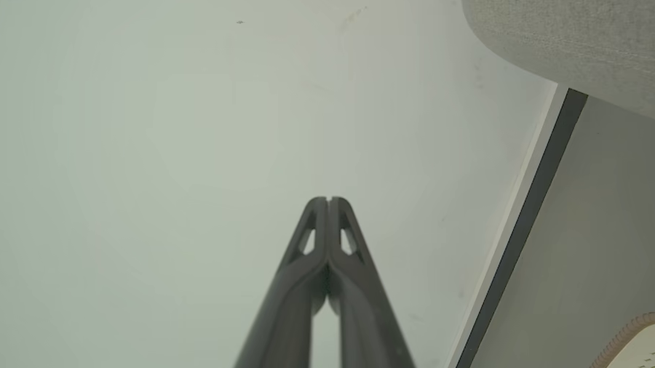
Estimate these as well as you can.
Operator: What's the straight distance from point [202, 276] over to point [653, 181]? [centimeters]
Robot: approximately 79.9 centimetres
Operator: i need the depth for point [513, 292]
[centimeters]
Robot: approximately 78.0 centimetres
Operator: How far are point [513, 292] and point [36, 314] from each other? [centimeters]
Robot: approximately 106.2 centimetres
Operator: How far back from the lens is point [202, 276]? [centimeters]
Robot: approximately 73.6 centimetres
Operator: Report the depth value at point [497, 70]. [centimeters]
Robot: approximately 57.1 centimetres
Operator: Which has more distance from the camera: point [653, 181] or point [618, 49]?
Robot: point [653, 181]
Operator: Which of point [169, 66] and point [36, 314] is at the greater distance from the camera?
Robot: point [36, 314]
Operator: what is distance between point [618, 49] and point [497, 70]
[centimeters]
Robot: approximately 41.0 centimetres
